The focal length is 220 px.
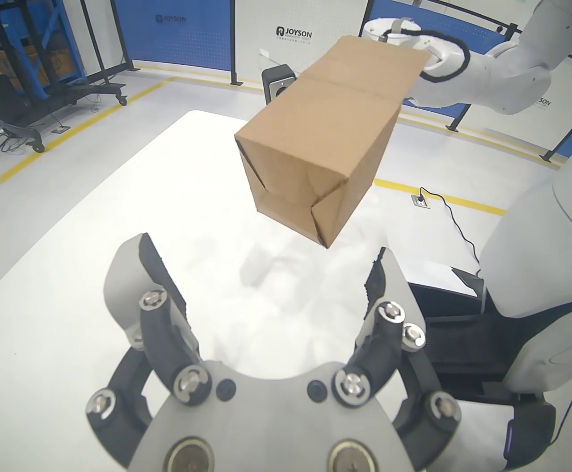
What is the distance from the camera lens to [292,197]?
0.15 metres

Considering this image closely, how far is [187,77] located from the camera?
2.81 meters

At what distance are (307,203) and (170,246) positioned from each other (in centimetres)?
28.4

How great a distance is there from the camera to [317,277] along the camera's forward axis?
35.5 cm

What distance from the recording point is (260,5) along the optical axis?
7.017 feet

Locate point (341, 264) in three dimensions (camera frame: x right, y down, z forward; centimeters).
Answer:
(12.1, 4.3, 38.0)

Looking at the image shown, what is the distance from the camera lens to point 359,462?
4.6cm

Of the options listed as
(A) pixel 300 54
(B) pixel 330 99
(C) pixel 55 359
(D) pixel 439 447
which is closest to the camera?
(D) pixel 439 447

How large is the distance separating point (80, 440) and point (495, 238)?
64.6cm

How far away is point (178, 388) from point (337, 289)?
1.051 feet

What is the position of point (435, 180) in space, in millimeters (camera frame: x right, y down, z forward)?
(1388, -506, 1768)

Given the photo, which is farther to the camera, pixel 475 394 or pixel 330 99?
pixel 475 394

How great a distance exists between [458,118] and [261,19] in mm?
2646

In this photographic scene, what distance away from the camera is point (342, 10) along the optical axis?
6.673 feet

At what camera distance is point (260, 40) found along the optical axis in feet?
7.86

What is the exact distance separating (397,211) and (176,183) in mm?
1471

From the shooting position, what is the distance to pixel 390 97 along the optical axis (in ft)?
0.44

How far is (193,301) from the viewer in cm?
30.0

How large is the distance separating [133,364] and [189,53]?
3.69 m

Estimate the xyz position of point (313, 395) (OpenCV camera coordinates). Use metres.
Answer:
(0.011, 0.042, 0.057)

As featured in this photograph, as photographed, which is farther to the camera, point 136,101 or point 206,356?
point 136,101

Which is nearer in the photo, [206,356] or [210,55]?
[206,356]

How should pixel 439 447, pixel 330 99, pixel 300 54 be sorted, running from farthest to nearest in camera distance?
pixel 300 54, pixel 330 99, pixel 439 447
